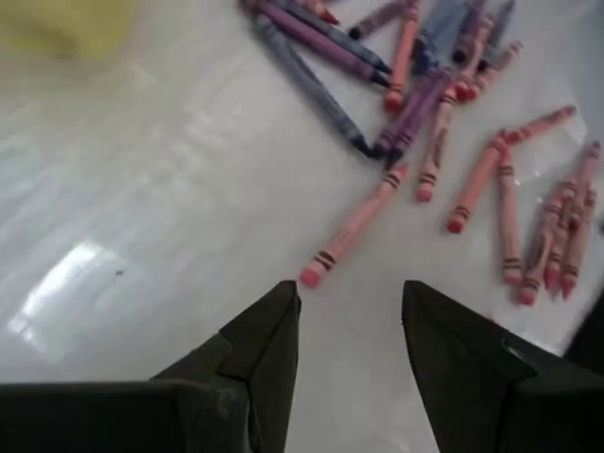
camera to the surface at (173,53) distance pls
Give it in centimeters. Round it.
I'd estimate 19 cm.
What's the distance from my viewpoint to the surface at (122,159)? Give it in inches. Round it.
7 in or so.
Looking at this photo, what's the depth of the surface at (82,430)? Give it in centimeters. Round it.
Looks like 4 cm.
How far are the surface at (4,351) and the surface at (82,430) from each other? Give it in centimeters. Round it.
Somewhere around 12 cm.
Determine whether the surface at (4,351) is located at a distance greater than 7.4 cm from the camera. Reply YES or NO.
YES
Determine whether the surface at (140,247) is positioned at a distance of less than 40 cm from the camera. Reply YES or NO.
YES
